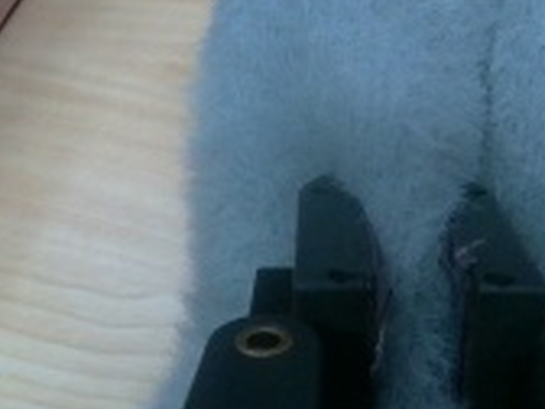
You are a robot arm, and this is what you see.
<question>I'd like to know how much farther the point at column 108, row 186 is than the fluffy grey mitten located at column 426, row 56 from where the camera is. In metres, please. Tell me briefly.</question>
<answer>Just about 0.15 m.</answer>
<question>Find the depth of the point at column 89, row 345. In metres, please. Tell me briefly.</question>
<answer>Depth: 0.23 m.</answer>
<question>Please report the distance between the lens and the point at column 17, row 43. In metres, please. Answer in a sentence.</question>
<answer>It's roughly 0.31 m from the lens.</answer>
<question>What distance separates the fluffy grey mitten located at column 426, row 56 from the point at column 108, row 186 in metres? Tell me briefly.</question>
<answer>Around 0.17 m.</answer>
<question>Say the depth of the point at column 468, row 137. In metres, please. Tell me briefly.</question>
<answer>Maybe 0.11 m.</answer>
